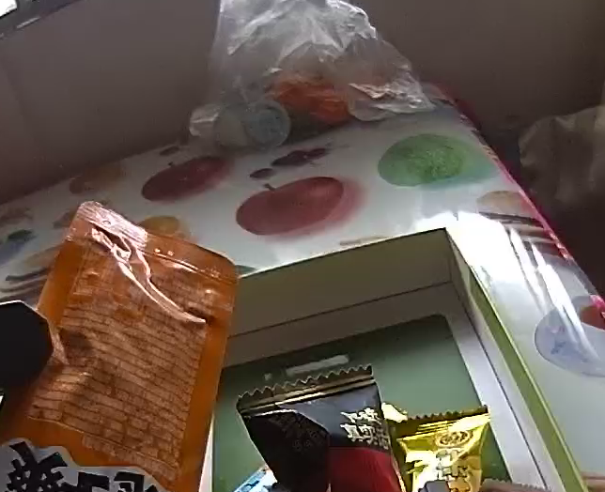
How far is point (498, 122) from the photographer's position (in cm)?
66.1

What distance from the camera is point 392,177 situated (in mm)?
424

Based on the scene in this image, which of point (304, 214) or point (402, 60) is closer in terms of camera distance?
point (304, 214)

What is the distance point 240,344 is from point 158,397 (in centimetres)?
16.8

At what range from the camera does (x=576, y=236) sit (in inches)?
22.20

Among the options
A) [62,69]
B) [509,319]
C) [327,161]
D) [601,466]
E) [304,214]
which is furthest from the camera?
[62,69]

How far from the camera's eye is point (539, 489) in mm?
177

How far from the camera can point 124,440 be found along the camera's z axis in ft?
0.401

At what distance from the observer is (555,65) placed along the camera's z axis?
625mm

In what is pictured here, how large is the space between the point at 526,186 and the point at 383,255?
15.58 inches

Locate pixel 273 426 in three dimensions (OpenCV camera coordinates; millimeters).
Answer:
(-6, 37, 115)

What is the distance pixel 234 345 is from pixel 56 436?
7.38 inches

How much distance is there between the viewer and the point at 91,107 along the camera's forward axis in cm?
65.5

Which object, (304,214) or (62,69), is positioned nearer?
(304,214)

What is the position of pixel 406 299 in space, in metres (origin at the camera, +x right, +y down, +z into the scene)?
(0.054, 0.028, 0.297)

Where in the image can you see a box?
(517, 392)

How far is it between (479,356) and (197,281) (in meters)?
0.145

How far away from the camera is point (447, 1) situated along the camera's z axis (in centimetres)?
60.2
